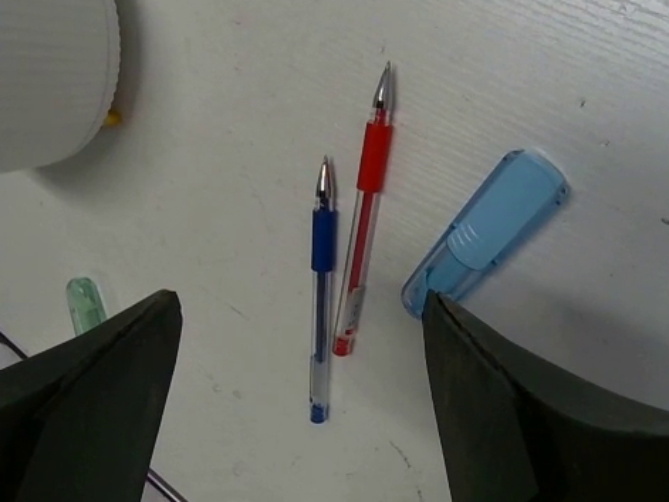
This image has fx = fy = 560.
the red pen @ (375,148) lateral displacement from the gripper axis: Right: 0.03 metres.
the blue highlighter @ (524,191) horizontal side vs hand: Right.
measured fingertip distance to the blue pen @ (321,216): 0.11 metres.
